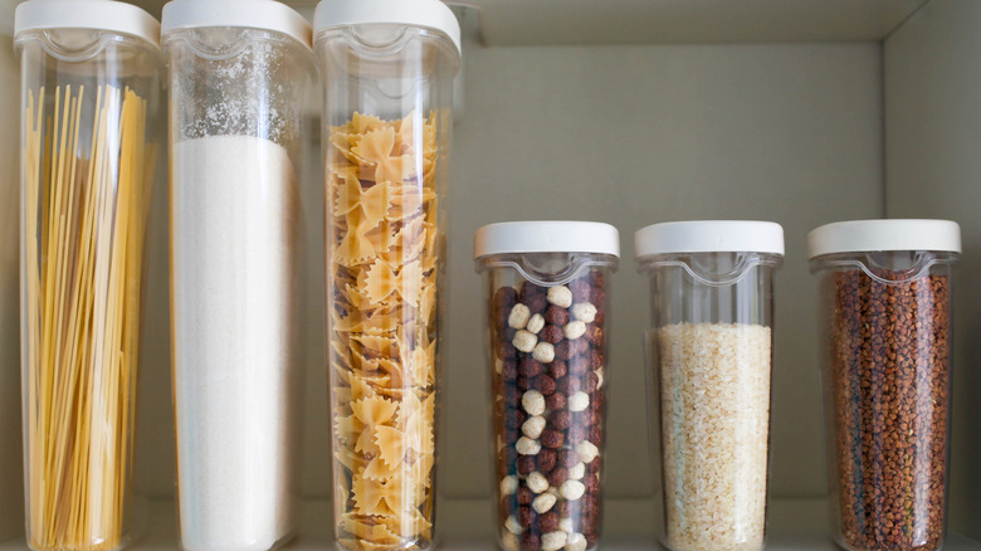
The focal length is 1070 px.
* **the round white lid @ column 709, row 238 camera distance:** 0.59 meters
